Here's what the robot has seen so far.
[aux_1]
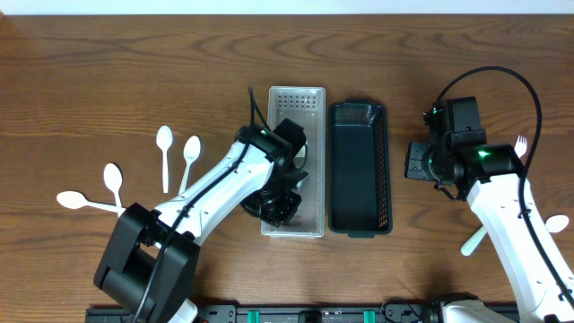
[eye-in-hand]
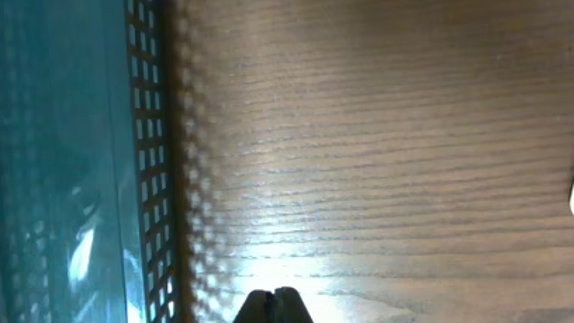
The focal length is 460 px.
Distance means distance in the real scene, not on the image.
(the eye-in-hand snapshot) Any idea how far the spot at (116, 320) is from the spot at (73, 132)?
0.102 metres.

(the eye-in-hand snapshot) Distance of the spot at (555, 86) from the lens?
0.219 metres.

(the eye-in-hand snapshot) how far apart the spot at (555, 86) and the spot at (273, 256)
0.159 metres.

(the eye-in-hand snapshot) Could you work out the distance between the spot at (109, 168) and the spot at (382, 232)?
0.142 metres.

